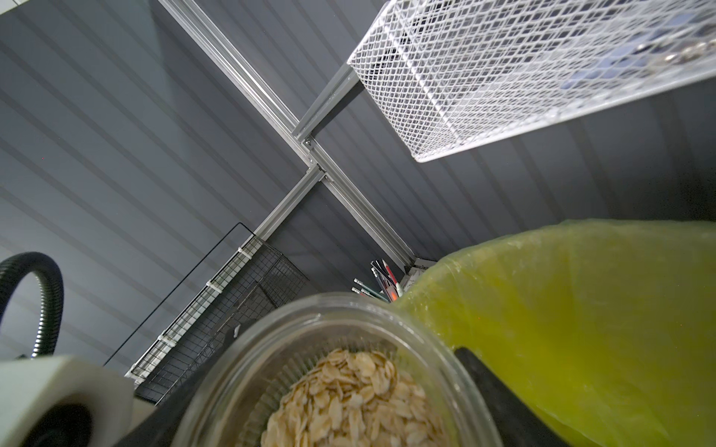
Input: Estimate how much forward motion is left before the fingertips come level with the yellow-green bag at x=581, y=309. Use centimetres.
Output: 6 cm.
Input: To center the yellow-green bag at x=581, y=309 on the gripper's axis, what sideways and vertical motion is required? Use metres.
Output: Right: 0.15 m; down: 0.04 m.
